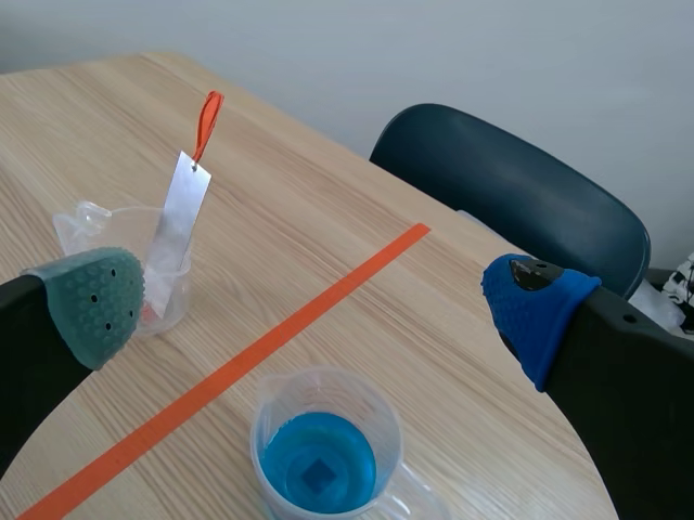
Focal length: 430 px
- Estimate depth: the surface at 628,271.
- 53.6 cm
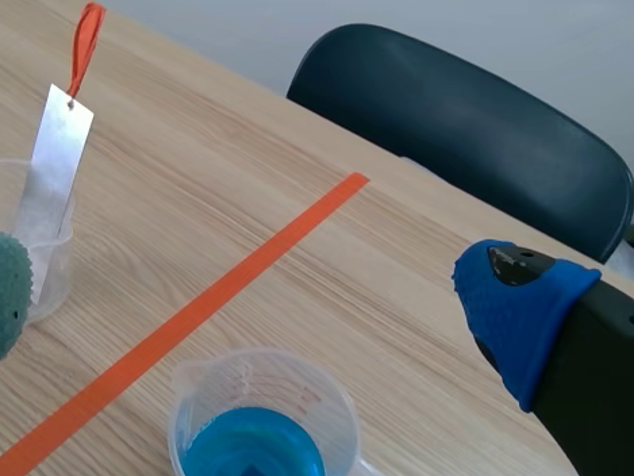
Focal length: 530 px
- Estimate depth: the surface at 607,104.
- 106.7 cm
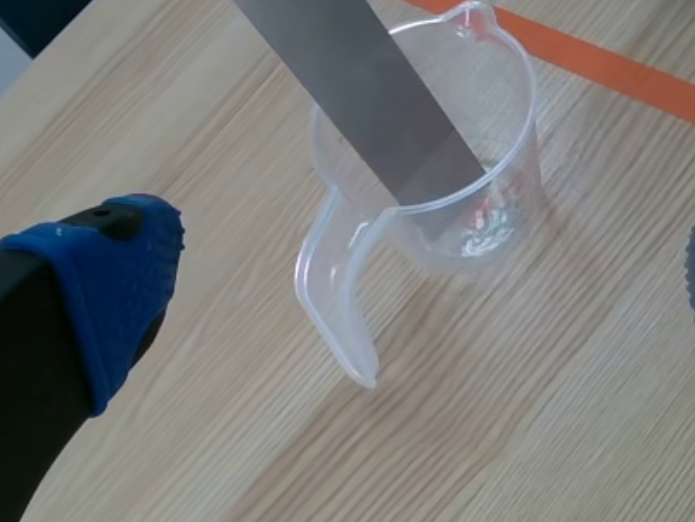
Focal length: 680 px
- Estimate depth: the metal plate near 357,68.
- 27.6 cm
